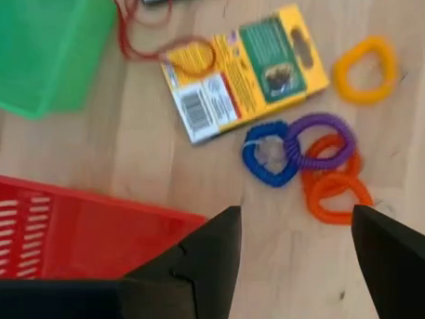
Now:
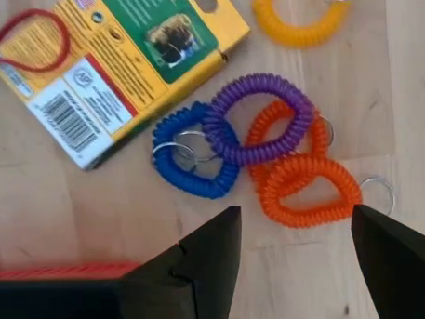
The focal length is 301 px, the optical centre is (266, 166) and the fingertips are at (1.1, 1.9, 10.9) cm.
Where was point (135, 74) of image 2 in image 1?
[248, 93]
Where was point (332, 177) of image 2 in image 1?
[358, 193]
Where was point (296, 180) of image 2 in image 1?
[332, 189]
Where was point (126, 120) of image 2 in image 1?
[232, 119]
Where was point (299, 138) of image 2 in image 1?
[342, 161]
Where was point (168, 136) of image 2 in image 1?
[256, 137]
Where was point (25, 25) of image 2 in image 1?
[189, 44]
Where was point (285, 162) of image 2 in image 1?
[328, 175]
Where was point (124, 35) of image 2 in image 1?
[249, 67]
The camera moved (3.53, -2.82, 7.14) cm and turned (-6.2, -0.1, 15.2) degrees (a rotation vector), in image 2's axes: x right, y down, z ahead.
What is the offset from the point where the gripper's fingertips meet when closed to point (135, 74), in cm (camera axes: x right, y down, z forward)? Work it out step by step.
Match in image 1: (248, 93)
Lens distortion: small
Without the rotation = (248, 93) rotated by (6.2, 0.1, -15.2) degrees = (224, 65)
Parallax in x = 224 − 135 = 89 px
Pixels from centre = 224 − 266 = -42 px
Depth = (focal length × move right − pixels from centre × move ahead) / parallax = (301 × 3.53 − (-42) × 7.14) / 89 = (1062.53 − (-299.88)) / 89 = 1362.41 / 89 = 15.3 cm
Right of the camera = (x − centre x) × depth / focal length = (135 − 266) × 15.3 / 301 = -6.7 cm
Down from the camera = (y − centre y) × depth / focal length = (74 − 166) × 15.3 / 301 = -4.7 cm
Offset = (right, down, depth) − fingertips = (-6.7, -4.7, 15.3) − (1.1, 1.9, 10.9) = (-7.8, -6.6, 4.4) cm
Between the fingers? no
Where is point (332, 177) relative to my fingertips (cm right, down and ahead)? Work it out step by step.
Match in image 1: (358, 193)
Lens distortion: small
Without the rotation = (358, 193) rotated by (6.2, 0.1, -15.2) degrees = (358, 136)
Parallax in y = 136 − 177 = -41 px
Pixels from centre = 136 − 166 = -30 px
Depth = (focal length × move down − pixels from centre × move ahead) / parallax = (301 × (-2.82) − (-30) × 7.14) / (-41) = (-848.82 − (-214.2)) / (-41) = -634.62 / (-41) = 15.5 cm
Right of the camera = (x − centre x) × depth / focal length = (332 − 266) × 15.5 / 301 = 3.4 cm
Down from the camera = (y − centre y) × depth / focal length = (177 − 166) × 15.5 / 301 = 0.6 cm
Offset = (right, down, depth) − fingertips = (3.4, 0.6, 15.5) − (1.1, 1.9, 10.9) = (2.3, -1.3, 4.6) cm
Between the fingers? no
